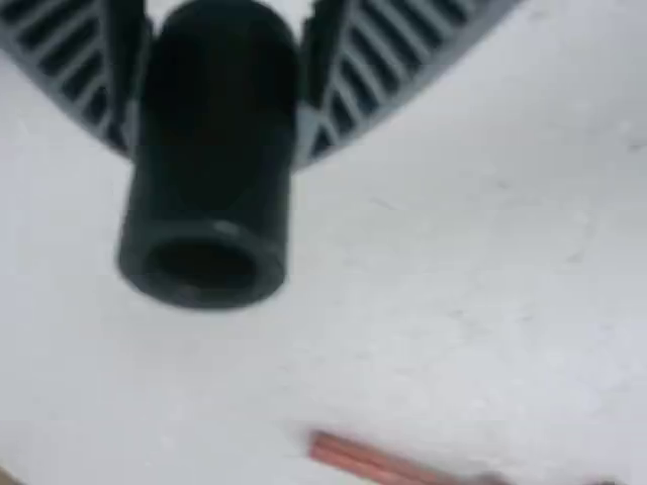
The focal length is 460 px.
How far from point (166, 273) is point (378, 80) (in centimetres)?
6.3

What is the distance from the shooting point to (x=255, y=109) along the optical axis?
101mm

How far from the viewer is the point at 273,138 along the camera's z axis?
102 millimetres

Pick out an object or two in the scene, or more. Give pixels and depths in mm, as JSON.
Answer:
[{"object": "black sleeve", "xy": [207, 182], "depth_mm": 92}]

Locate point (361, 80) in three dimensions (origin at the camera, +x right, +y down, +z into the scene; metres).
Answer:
(0.009, -0.032, 0.096)

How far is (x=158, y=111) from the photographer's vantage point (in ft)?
0.333

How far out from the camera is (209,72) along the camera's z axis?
0.333 feet

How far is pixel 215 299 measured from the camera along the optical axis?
0.111m

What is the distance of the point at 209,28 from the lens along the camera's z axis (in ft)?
0.348

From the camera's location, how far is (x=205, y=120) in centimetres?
9.7

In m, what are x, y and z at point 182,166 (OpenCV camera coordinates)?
(-0.028, -0.014, 0.094)

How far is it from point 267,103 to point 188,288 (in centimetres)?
4.7

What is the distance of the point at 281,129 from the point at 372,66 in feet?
0.082

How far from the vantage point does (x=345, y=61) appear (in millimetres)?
92
